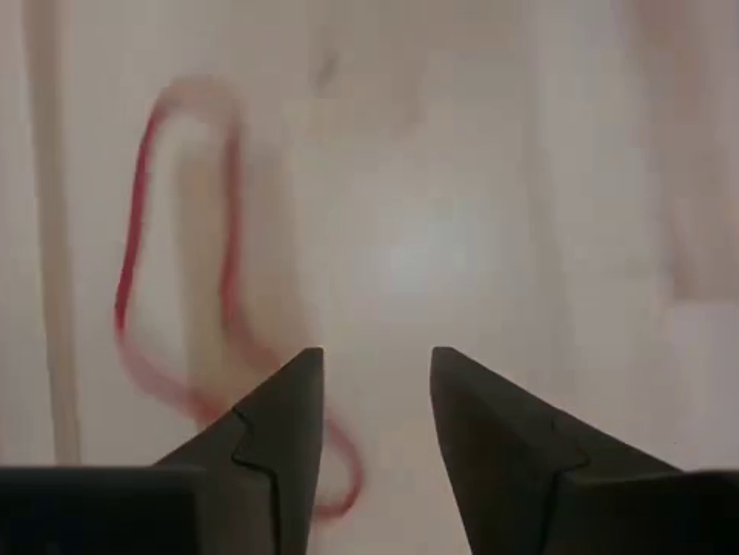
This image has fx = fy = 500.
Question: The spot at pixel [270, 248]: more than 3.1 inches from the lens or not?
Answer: Yes.

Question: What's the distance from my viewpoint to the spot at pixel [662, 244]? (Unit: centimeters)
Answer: The camera is 20.1 centimeters from the spot at pixel [662, 244].

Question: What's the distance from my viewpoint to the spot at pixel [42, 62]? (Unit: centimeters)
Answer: Roughly 16.6 centimeters from the viewpoint.

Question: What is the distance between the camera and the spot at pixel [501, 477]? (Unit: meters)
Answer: That's 0.075 meters.

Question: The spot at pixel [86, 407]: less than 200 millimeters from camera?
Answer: Yes.

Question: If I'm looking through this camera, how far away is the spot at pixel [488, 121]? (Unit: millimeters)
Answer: Its depth is about 194 millimeters.

